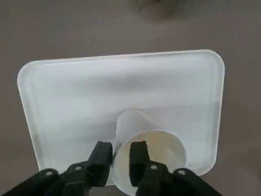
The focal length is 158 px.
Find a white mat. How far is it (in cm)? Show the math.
Pixel: (74, 102)
Edges: (24, 112), (220, 112)
Span in the image = 220 - 24 = 196 px
Physical span ≈ 31.4 cm
Distance from the camera = focal length * physical span / span in the image = 158 * 31.4 / 196 = 25.3 cm
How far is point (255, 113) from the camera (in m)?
0.271
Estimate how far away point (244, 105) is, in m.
0.266
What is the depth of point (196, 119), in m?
0.263
